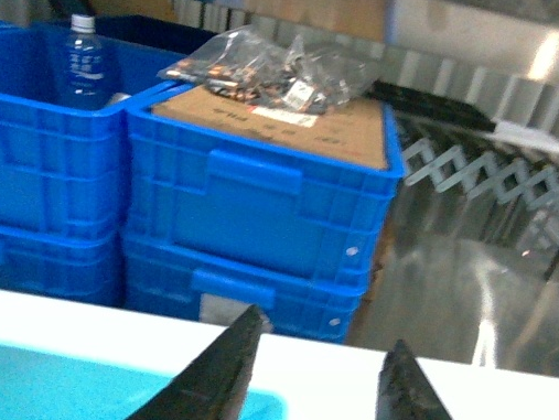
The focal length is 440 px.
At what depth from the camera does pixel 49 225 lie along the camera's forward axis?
0.518m

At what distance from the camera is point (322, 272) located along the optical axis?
0.537 m

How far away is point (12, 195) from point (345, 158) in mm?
370

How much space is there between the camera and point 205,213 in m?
0.525

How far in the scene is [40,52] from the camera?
0.831 m

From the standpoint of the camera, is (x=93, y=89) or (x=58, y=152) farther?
(x=93, y=89)

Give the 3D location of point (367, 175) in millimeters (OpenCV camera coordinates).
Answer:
(95, -36, 471)

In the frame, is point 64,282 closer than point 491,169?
Yes

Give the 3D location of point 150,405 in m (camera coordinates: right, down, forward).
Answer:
(-0.020, 0.030, 0.069)

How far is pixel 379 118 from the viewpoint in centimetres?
73.7

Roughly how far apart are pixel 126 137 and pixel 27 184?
11.4 centimetres

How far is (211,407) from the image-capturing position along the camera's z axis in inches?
2.78

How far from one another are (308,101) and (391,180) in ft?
0.885

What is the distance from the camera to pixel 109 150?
1.628 feet

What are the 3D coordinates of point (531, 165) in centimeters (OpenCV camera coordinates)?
(81.6, -14.2, 137.8)

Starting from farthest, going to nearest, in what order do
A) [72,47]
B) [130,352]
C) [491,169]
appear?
[491,169], [72,47], [130,352]

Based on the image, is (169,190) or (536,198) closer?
(169,190)

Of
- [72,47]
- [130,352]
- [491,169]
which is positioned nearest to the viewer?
[130,352]

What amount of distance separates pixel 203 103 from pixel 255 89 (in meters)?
0.116

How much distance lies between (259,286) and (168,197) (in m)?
0.150

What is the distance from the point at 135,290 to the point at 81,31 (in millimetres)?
453

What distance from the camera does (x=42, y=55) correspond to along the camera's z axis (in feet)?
2.739

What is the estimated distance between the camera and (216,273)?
0.546 metres
